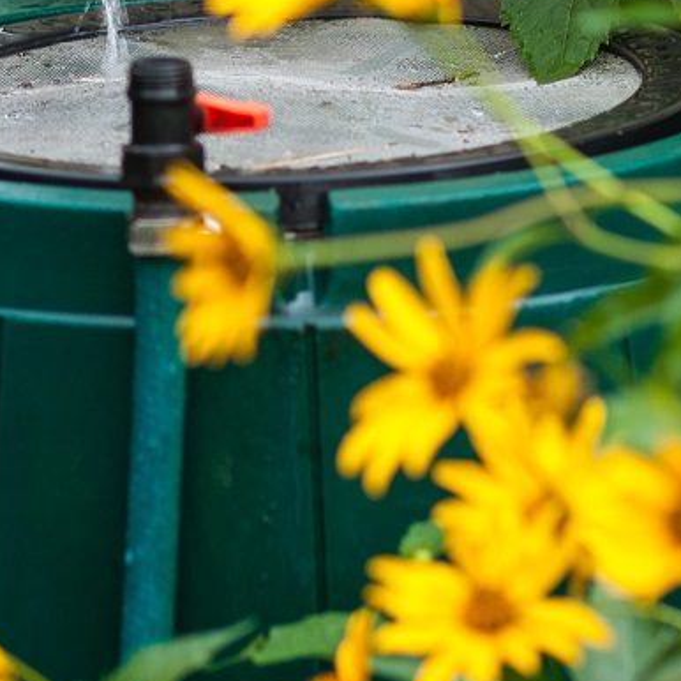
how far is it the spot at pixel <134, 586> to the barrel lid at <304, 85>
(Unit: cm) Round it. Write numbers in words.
thirty centimetres

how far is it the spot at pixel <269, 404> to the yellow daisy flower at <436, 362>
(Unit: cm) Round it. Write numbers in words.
twenty-five centimetres

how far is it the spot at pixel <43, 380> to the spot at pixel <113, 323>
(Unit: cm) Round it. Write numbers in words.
three centimetres

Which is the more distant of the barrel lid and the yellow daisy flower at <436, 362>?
the barrel lid

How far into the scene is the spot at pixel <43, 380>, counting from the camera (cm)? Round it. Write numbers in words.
one hundred twenty-seven centimetres

